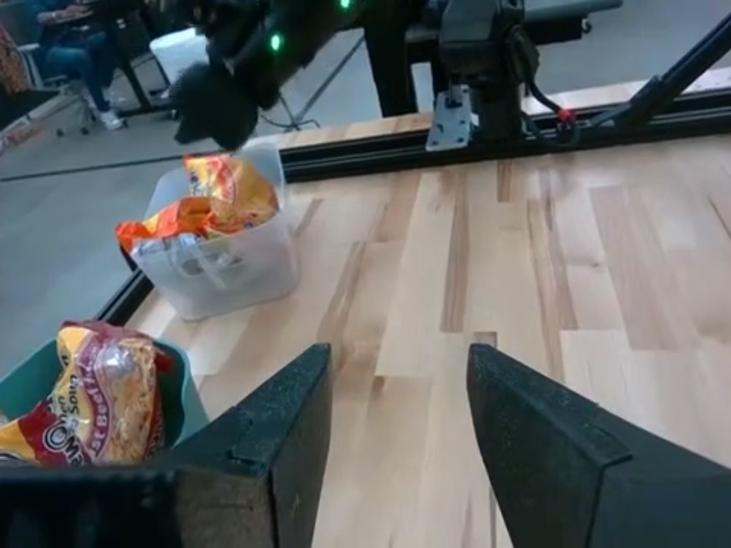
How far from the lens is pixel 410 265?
1.509 feet

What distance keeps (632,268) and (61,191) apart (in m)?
3.81

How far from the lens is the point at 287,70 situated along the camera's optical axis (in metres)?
0.37

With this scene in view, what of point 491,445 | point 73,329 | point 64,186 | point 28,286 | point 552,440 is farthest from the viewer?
point 64,186

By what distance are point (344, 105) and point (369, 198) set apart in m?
2.76

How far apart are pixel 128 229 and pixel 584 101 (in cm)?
55.7

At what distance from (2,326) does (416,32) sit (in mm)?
2254

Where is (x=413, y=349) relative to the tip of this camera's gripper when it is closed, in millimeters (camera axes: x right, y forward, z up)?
(28, 268, -38)

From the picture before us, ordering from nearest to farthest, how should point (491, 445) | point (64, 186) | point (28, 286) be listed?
point (491, 445)
point (28, 286)
point (64, 186)

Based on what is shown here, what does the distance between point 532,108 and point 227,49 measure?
0.42 meters

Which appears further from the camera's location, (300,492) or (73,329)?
(73,329)

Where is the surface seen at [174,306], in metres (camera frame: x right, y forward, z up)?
(-0.179, 0.458, -0.031)

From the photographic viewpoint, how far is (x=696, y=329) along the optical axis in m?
0.33

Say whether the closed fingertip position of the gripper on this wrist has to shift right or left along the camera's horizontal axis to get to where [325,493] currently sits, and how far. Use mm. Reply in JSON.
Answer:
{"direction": "left", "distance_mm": 33}

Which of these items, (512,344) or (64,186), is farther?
(64,186)

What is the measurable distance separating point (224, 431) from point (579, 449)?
0.152 feet

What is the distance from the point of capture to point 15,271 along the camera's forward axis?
255.9 cm

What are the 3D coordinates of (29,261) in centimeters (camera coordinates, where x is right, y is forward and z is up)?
(-182.4, 262.3, 6.9)

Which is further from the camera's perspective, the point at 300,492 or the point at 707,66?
the point at 707,66

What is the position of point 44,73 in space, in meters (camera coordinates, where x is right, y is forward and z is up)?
(-2.562, 3.868, 1.598)

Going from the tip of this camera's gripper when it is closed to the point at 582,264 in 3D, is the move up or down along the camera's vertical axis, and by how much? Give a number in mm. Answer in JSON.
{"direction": "up", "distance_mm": 28}

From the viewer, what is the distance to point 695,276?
0.37 metres

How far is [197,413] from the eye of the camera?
30.8 centimetres

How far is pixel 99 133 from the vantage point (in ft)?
13.97

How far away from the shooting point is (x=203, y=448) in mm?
61

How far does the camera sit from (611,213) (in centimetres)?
45.1

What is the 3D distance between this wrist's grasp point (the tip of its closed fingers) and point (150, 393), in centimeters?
23.3
